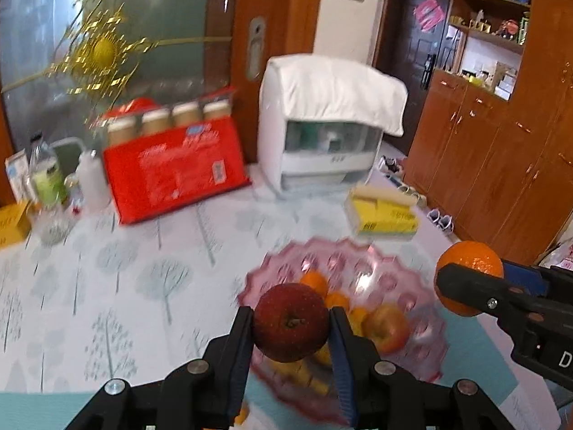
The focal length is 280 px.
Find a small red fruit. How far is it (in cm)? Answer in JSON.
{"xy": [291, 314], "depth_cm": 10.4}
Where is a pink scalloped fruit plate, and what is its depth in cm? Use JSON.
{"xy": [355, 269], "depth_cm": 42.4}
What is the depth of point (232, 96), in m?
0.52
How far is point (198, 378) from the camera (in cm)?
7.0
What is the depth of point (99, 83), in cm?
44.3
